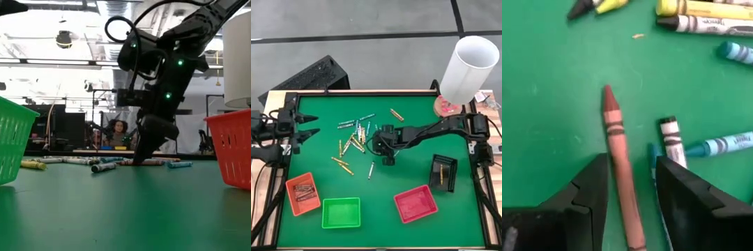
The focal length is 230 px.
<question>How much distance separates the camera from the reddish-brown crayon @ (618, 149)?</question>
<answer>about 10.7 centimetres</answer>
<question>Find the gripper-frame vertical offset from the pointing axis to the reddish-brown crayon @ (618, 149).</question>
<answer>0.8 centimetres up</answer>
